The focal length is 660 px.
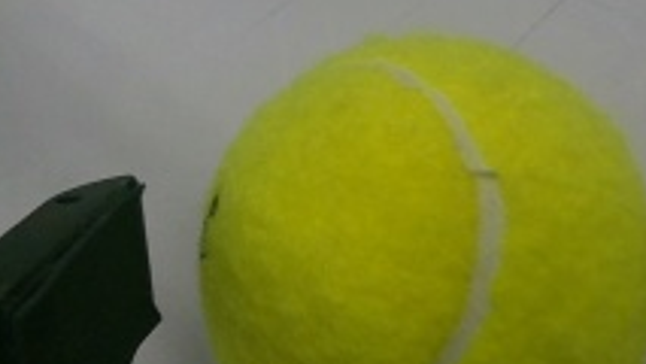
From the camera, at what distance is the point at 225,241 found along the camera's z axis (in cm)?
8.9

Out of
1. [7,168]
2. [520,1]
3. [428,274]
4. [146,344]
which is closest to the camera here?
[428,274]

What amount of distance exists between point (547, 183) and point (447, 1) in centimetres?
12.6

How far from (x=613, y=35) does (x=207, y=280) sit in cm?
13.8

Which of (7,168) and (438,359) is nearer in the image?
(438,359)

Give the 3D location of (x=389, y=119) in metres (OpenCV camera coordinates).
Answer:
(0.008, -0.008, 0.080)

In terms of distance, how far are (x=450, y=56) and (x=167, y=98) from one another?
103 mm

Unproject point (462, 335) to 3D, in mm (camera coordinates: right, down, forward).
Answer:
(16, 17, 72)

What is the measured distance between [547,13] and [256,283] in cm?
13.7

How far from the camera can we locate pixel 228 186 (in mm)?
93

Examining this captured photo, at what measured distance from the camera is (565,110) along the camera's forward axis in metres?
0.083

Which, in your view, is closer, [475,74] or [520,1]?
[475,74]

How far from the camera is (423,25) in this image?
0.184 meters

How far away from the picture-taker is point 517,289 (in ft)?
0.237

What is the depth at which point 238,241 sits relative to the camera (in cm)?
8.7

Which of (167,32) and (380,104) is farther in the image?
(167,32)

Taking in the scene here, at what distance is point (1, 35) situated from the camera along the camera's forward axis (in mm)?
193

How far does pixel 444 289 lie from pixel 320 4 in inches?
5.36

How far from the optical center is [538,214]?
73 mm

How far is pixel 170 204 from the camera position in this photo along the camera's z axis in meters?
0.153

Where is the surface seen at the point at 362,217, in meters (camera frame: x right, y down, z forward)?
(0.005, 0.004, 0.076)

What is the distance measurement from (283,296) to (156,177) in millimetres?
87

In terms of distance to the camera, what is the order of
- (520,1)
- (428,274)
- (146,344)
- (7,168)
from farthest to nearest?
(520,1) → (7,168) → (146,344) → (428,274)
